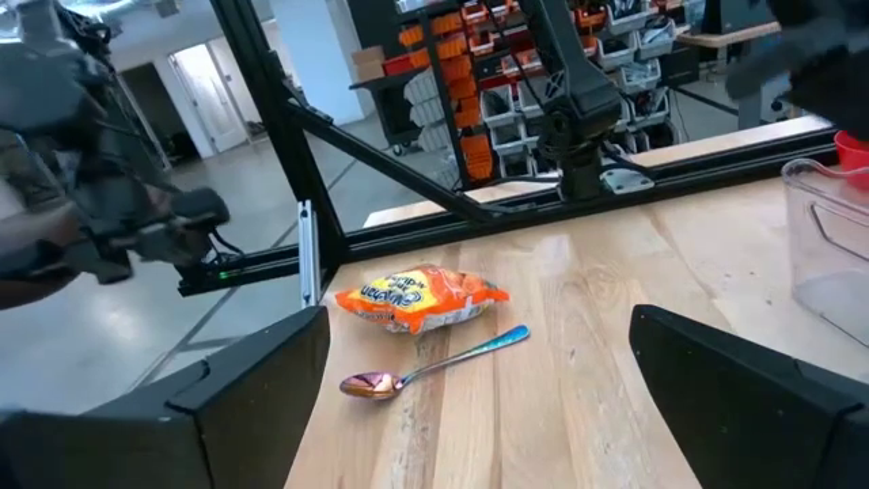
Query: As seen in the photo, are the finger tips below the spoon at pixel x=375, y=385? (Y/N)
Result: N
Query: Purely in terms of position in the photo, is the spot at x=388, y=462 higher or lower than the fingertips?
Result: lower
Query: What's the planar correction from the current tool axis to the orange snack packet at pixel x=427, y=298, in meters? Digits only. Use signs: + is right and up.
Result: (-0.020, -0.133)
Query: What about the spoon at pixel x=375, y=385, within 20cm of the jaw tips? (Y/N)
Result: N
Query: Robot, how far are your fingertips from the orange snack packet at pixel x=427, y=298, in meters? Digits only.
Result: 0.299
